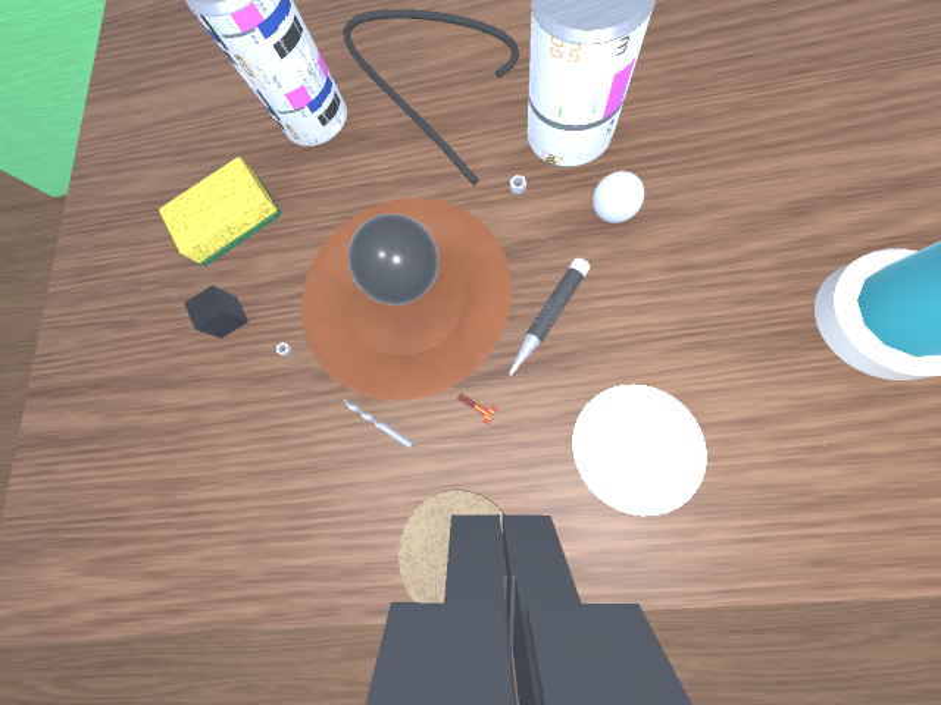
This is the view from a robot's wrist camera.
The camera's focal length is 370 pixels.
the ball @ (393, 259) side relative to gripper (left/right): left
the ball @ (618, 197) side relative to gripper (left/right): right
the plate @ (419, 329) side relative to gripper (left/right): left
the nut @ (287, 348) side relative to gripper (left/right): left
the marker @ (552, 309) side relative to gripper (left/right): right
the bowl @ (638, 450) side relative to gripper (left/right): right
